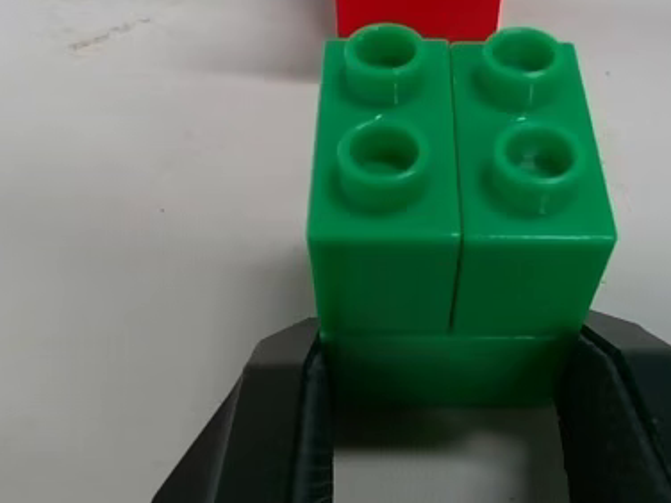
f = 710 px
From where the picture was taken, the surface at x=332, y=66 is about 3.7 in away.
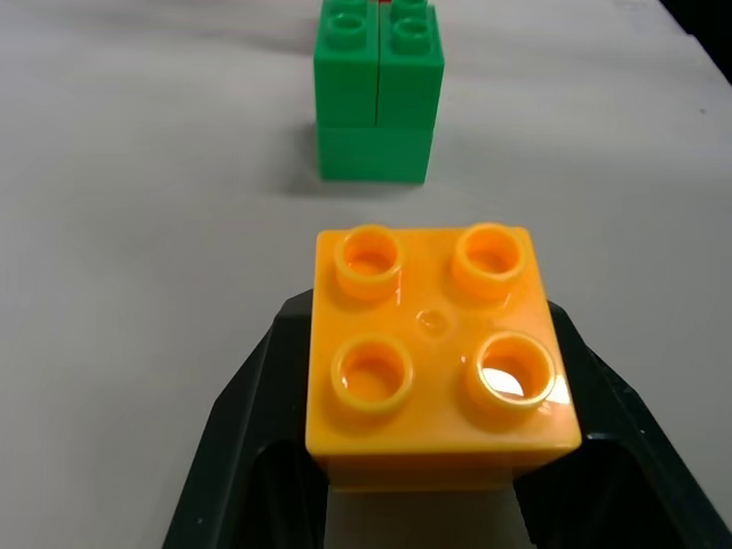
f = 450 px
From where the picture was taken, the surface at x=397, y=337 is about 2.5 in away.
